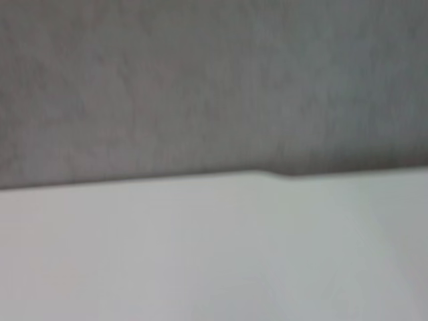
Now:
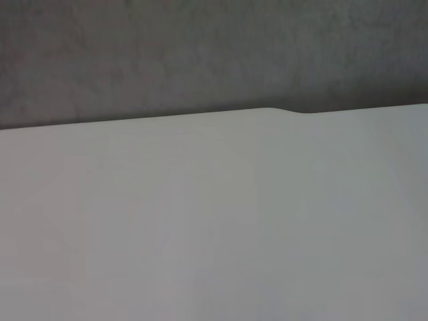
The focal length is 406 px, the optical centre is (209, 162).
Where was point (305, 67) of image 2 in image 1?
[289, 136]
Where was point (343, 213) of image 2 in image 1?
[325, 277]
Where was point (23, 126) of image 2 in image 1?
[19, 186]
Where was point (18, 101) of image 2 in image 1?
[16, 164]
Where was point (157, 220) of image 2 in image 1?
[146, 283]
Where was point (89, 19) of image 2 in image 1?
[89, 90]
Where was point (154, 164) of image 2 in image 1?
[145, 226]
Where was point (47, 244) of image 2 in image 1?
[38, 307]
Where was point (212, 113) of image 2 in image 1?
[202, 176]
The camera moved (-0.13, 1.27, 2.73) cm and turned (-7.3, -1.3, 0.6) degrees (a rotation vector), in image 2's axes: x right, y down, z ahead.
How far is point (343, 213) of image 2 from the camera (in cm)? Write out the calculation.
In image 1: (325, 277)
Lens distortion: small
Without the rotation = (325, 277) rotated by (7.3, 1.3, -0.6) degrees = (333, 222)
Disparity in x = 333 − 343 = -10 px
Pixels from centre = 333 − 209 = 124 px
Depth = (focal length × move right − pixels from centre × move ahead) ÷ disparity = (406 × (-0.13) − 124 × 2.73) ÷ (-10) = (-52.78 − 338.52) ÷ (-10) = -391.3 ÷ (-10) = 39.1 cm
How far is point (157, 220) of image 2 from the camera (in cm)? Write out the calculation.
In image 1: (146, 283)
Lens distortion: small
Without the rotation = (146, 283) rotated by (7.3, 1.3, -0.6) degrees = (158, 229)
Disparity in y = 229 − 220 = 9 px, too small to triangulate
Depth ≈ 41.3 cm
